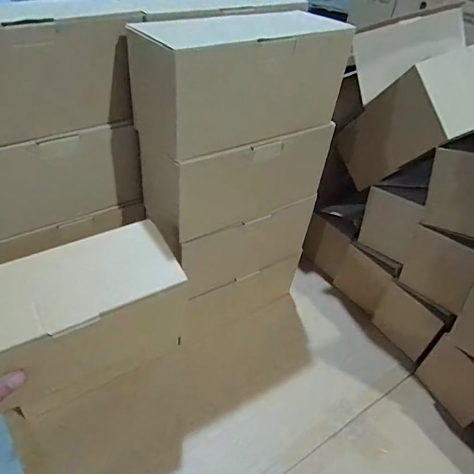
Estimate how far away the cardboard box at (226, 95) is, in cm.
40.1
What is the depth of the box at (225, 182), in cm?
47.1
